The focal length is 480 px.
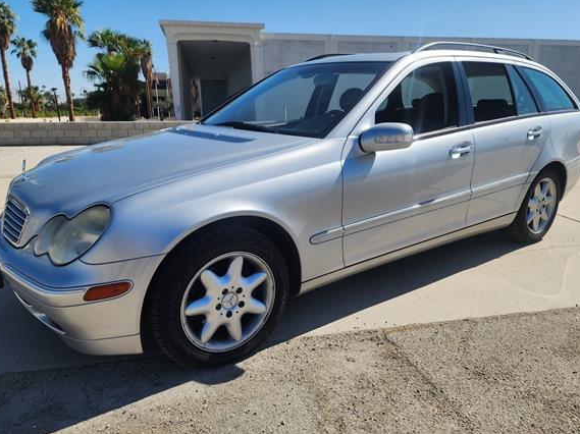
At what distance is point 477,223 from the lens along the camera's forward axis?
377 centimetres

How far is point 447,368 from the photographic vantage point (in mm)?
2573

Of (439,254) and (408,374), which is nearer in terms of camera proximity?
(408,374)

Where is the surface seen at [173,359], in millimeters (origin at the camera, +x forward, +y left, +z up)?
(2443, 591, -724)

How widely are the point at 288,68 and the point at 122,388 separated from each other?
2786mm

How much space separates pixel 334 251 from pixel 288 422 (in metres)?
1.04

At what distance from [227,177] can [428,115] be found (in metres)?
1.69

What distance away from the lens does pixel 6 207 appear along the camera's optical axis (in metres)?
2.93

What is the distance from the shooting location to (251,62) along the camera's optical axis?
20.5m

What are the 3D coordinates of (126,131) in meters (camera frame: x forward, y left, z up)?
(13.04, 4.38, 2.29)

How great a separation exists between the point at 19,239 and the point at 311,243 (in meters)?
1.53

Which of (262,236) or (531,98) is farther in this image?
(531,98)

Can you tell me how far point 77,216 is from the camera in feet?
7.39

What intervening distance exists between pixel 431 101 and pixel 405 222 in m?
0.97

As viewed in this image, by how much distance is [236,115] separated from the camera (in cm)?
372

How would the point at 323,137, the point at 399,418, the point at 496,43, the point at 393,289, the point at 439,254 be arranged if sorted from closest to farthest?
the point at 399,418
the point at 323,137
the point at 393,289
the point at 439,254
the point at 496,43

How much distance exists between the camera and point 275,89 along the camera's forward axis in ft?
12.6

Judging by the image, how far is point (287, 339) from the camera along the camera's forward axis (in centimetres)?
290

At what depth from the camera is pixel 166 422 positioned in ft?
7.19

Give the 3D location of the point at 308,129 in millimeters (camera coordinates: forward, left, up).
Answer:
(3016, -116, 545)

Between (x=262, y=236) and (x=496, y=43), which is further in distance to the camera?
(x=496, y=43)

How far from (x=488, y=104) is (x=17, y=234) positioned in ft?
11.2

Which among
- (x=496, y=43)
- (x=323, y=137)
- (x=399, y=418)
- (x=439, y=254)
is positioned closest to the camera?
(x=399, y=418)
